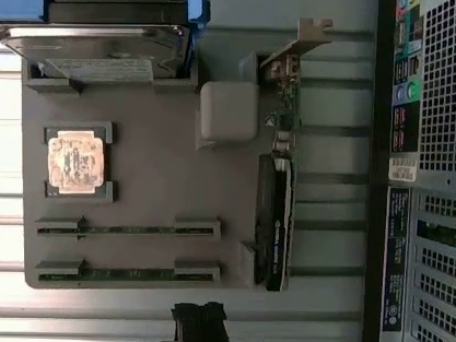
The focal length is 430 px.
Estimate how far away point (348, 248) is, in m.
0.364
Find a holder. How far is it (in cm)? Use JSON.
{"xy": [107, 191], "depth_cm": 34.0}
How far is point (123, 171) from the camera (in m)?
0.349
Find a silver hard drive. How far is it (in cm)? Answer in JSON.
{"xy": [91, 42], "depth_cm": 21.5}
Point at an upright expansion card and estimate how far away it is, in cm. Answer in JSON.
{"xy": [276, 207], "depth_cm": 28.1}
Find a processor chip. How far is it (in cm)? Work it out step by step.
Position in the image: (80, 162)
Edges: (75, 129), (77, 194)
Span in pixels = sqrt((77 - 75)^2 + (194 - 129)^2) = 65 px
Real span ≈ 5.1 cm
Depth = focal length * real span / span in pixels = 430 * 5.1 / 65 = 33.7 cm
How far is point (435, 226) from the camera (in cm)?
31.7
